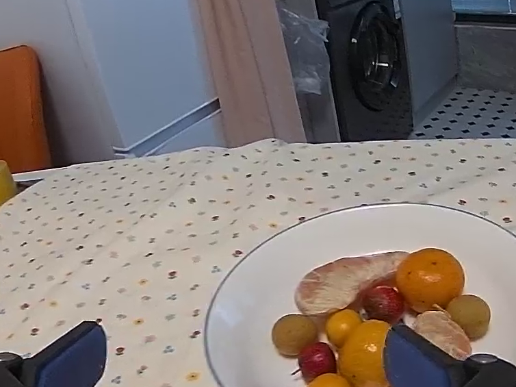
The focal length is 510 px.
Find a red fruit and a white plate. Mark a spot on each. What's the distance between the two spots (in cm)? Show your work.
Red fruit: pixel (382, 301), depth ≈ 29.3 cm
White plate: pixel (507, 273), depth ≈ 28.5 cm
Gap across the image ≈ 8.2 cm
Depth gap = 29.3 − 28.5 = 0.8 cm
Distance = √(gap across the image² + depth gap²) = √(8.2² + 0.8²) = 8.2 cm
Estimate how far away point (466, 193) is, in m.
0.416
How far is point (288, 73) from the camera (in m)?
1.396
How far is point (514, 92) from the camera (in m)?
2.391
